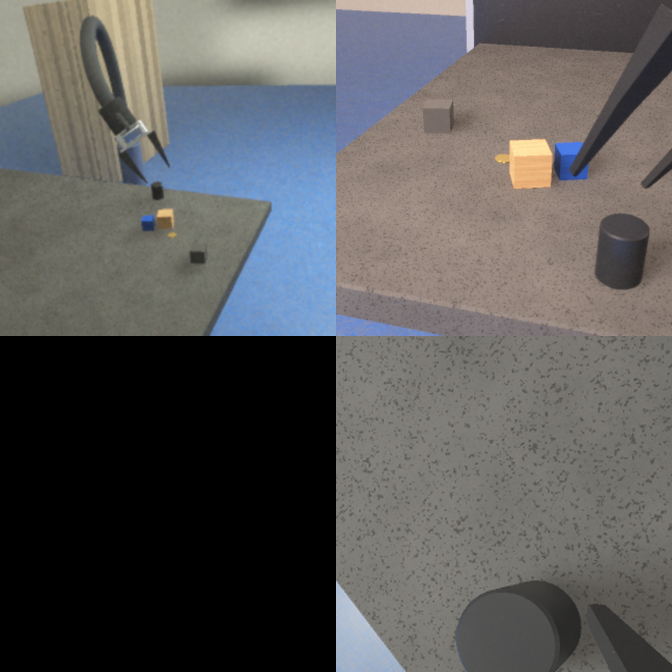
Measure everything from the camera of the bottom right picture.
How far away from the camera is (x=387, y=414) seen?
221 millimetres

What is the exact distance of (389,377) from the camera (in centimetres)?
22.2

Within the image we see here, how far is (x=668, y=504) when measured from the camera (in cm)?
18.6

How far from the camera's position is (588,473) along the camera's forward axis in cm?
19.4

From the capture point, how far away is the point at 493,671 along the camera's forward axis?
15.6cm

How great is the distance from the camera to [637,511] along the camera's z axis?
0.188 meters

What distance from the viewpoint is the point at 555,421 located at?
0.199 metres
